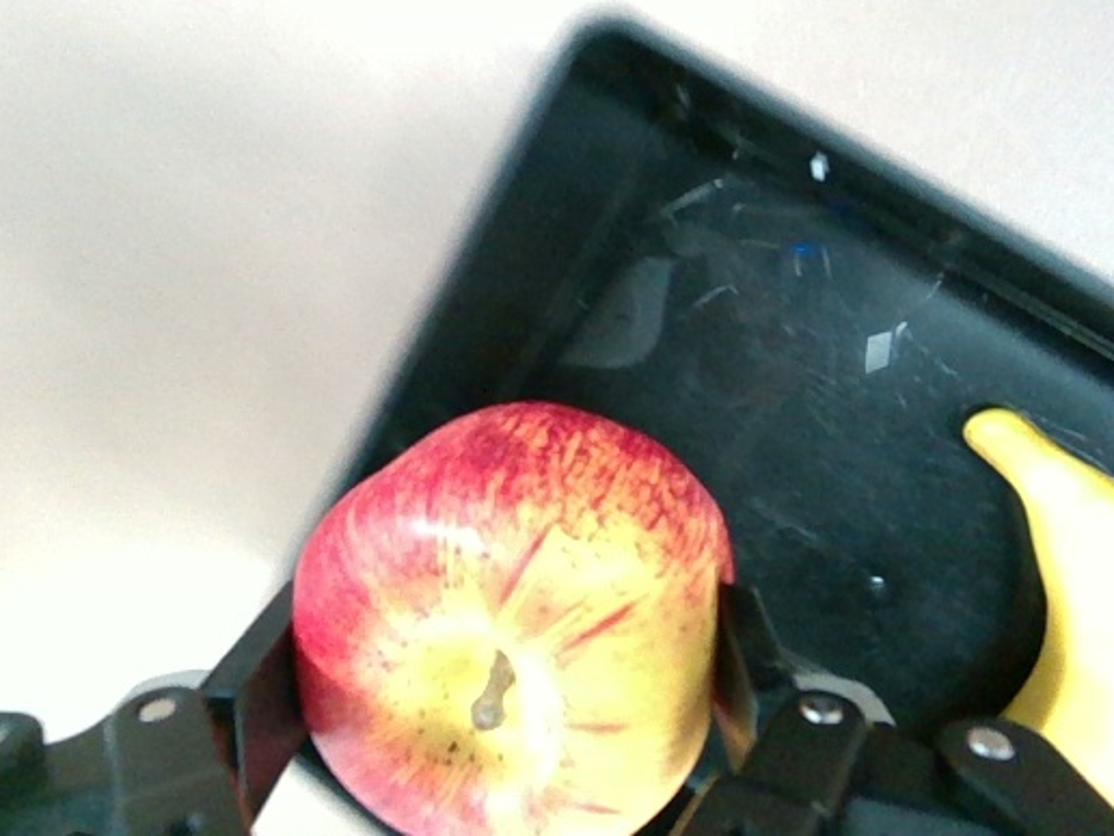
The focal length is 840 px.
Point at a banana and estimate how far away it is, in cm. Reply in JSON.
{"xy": [1112, 685], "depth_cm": 23.7}
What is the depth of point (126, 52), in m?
0.36
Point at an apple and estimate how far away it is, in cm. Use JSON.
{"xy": [508, 588], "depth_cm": 11.4}
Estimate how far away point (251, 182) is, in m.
0.35
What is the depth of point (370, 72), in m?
0.33
